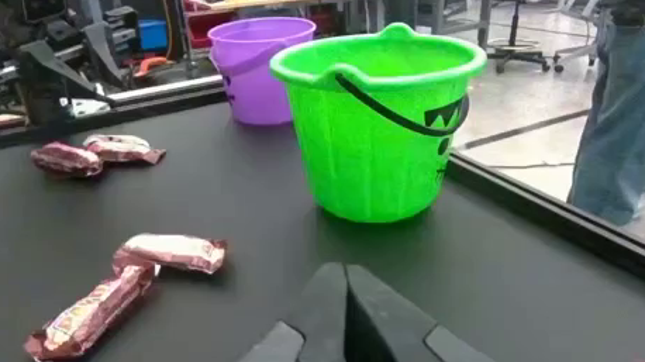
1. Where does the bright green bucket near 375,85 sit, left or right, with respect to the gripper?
With respect to the fingers, the bright green bucket near 375,85 is located on the right.
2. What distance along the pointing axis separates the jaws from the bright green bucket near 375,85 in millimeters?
The remaining forward travel before the fingers are even with the bright green bucket near 375,85 is 208 millimetres.
